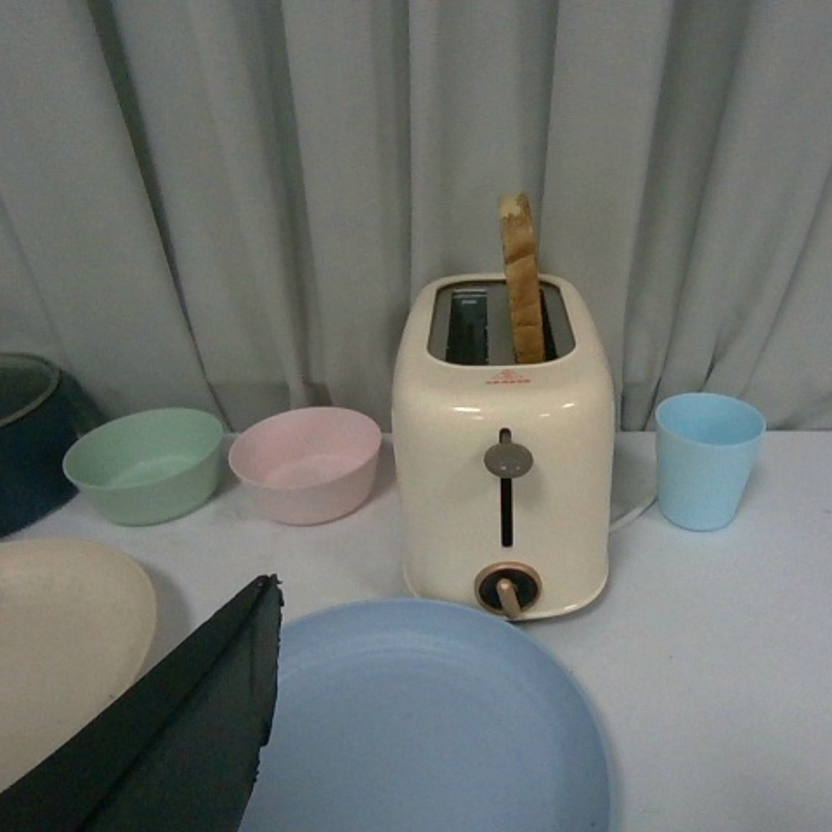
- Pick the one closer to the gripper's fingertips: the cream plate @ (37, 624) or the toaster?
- The toaster
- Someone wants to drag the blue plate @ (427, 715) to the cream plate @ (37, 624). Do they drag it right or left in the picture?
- Left
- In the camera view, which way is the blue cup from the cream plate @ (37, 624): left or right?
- Right
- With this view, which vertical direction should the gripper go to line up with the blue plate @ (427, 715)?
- Down
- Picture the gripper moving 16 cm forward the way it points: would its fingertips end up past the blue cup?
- No
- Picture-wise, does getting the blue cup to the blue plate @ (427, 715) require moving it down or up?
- Down
